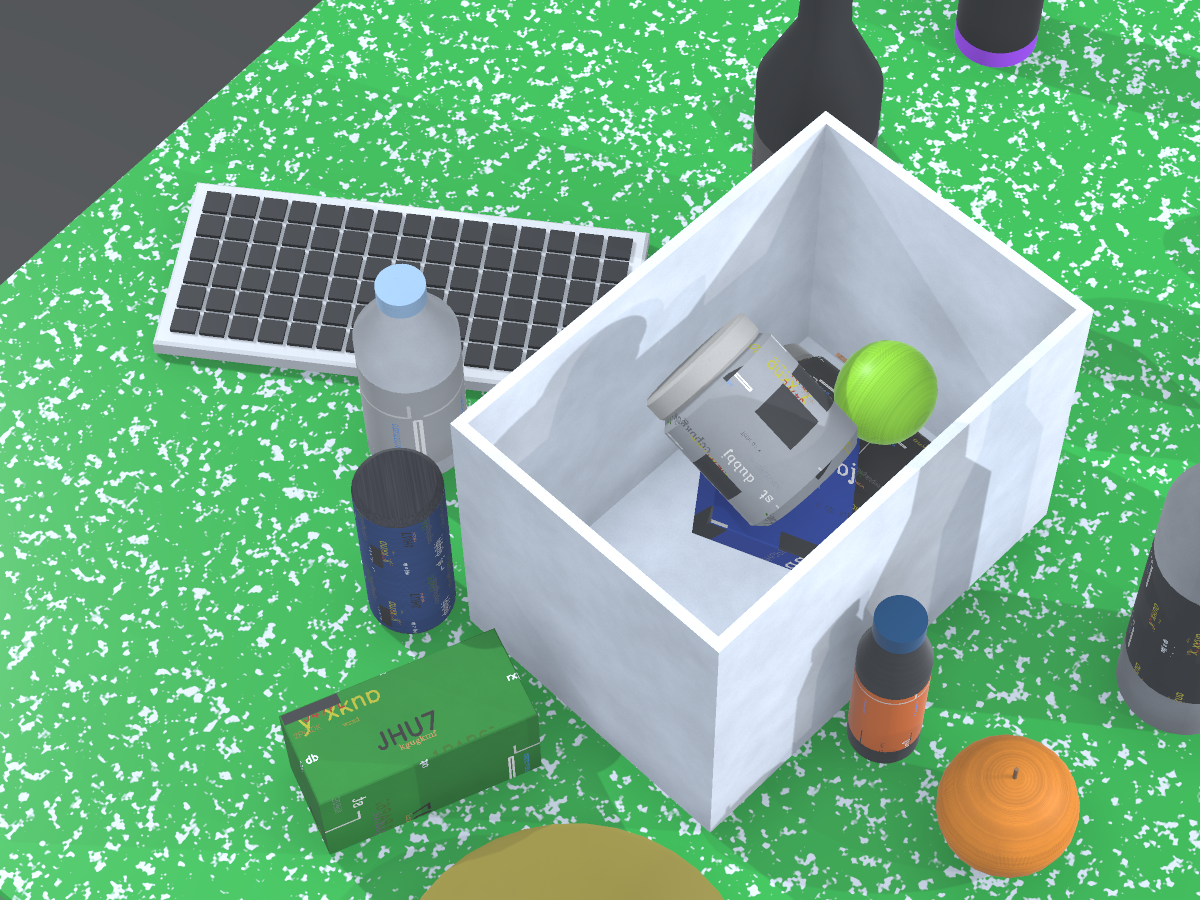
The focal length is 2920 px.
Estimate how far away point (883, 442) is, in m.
1.695
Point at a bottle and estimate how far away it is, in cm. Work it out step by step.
Location: (409, 366)
Endpoints: (358, 375), (462, 364)
Apparent span = √((462 - 358)² + (375 - 364)²) = 105 px
Actual span ≈ 6.2 cm
Depth = focal length · actual span / apparent span = 2920 · 6.2 / 105 = 172.4 cm
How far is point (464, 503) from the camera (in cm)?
163.7
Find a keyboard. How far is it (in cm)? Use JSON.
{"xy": [329, 260], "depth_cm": 188.3}
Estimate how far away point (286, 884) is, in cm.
167.0
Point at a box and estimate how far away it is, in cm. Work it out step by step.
Location: (412, 740)
Endpoints: (300, 787), (526, 692)
Apparent span = √((526 - 300)² + (787 - 692)²) = 245 px
Actual span ≈ 13.8 cm
Depth = focal length · actual span / apparent span = 2920 · 13.8 / 245 = 164.5 cm
